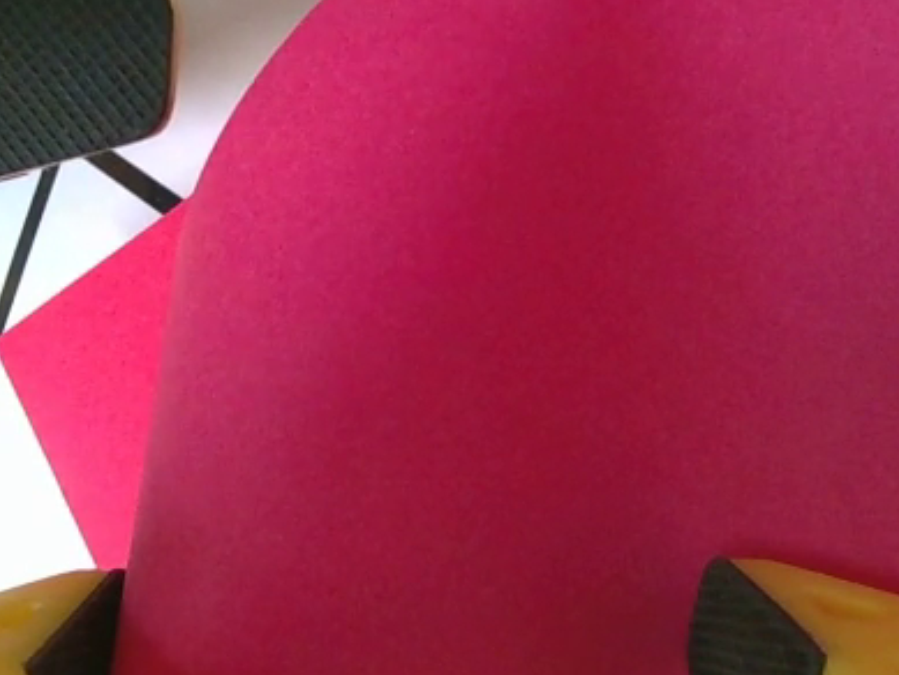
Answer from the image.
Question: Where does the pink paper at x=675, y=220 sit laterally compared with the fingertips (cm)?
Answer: 2.5 centimeters right

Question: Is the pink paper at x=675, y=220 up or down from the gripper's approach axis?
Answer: up

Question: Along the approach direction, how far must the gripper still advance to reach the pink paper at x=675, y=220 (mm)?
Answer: 16 millimeters

